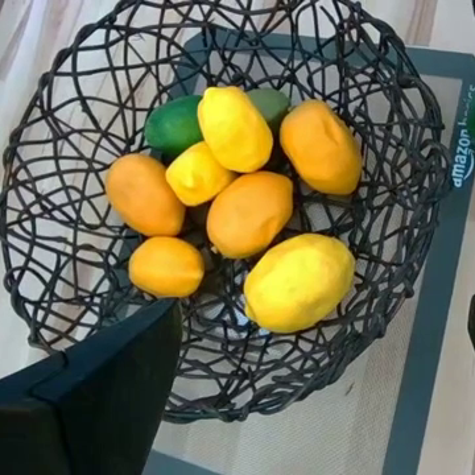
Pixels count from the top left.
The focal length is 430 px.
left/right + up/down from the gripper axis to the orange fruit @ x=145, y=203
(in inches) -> 4.9in left; 1.3in down
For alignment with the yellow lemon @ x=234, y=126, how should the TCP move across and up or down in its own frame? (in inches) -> 1.9in left; 1.2in up
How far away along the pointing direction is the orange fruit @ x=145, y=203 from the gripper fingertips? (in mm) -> ~235mm
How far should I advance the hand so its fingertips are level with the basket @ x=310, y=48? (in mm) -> ~347mm
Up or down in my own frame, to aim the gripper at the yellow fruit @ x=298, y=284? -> down
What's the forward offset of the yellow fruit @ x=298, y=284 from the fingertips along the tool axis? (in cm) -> ~16.7cm
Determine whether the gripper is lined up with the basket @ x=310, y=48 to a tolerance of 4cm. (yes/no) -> no
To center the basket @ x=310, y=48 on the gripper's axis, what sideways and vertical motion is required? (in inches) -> 0.4in right; 3.6in up
